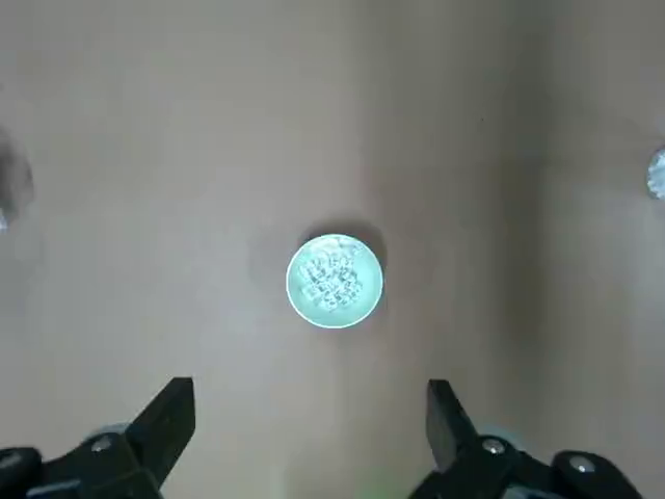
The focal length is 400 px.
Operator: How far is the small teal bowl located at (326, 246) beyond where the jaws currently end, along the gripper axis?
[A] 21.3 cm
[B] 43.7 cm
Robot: [B] 43.7 cm
